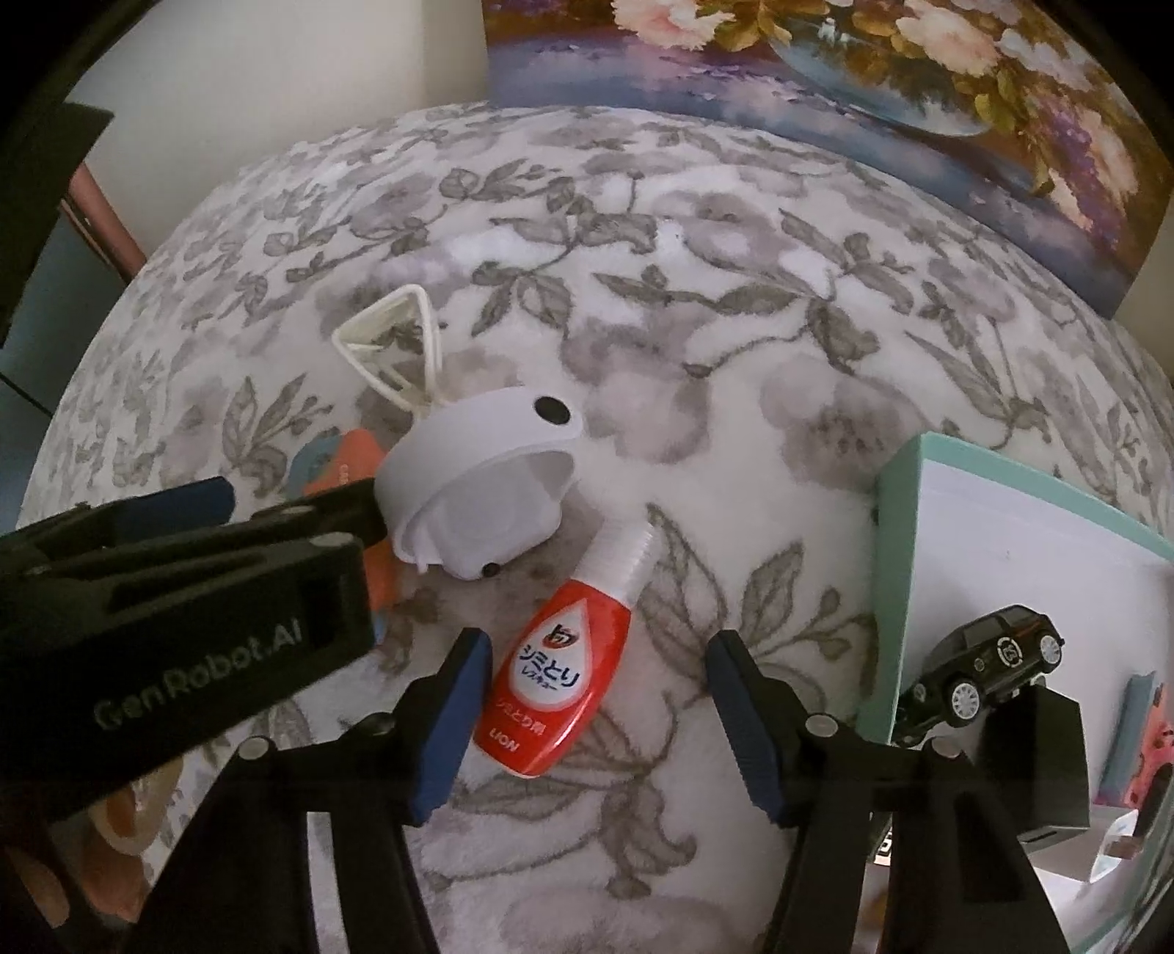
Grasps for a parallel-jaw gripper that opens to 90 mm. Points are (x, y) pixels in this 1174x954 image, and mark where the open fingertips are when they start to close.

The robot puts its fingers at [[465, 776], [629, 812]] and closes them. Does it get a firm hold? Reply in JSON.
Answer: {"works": false, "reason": "slips"}

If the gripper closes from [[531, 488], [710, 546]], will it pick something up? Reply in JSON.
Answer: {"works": false, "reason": "slips"}

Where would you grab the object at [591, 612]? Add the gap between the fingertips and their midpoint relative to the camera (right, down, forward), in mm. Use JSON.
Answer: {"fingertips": [[505, 600], [655, 689]], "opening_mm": 50, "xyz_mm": [-5, 35, 122]}

